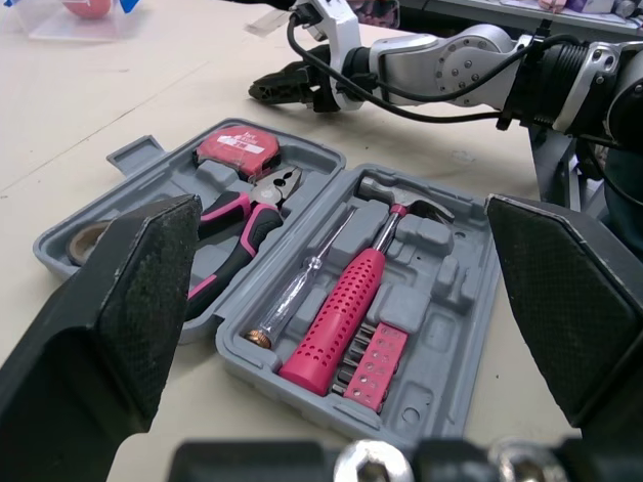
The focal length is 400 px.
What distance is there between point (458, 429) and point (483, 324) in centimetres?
6.6

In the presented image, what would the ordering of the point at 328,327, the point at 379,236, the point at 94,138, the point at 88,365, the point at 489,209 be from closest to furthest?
the point at 88,365 → the point at 489,209 → the point at 328,327 → the point at 379,236 → the point at 94,138

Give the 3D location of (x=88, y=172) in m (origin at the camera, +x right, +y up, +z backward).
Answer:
(-0.196, 0.058, -0.334)

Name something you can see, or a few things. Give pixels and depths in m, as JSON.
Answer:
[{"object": "bit strip", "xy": [375, 366], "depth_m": 0.185}]

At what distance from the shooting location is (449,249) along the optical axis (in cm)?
26.1

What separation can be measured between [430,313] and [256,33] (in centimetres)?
58.9

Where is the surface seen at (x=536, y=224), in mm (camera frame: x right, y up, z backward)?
(42, 3, -77)

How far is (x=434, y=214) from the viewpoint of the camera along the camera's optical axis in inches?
11.32

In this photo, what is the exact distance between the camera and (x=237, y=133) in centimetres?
33.2

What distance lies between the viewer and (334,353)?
19.0 cm

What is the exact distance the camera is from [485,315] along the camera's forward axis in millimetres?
219

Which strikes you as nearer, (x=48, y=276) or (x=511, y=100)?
(x=48, y=276)

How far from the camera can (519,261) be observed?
0.276 feet

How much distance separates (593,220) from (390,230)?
0.20 meters

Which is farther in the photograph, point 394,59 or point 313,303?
point 394,59

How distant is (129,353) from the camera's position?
6.2cm

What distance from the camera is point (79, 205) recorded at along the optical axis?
0.984 feet

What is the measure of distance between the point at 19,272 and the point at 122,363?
0.774 ft
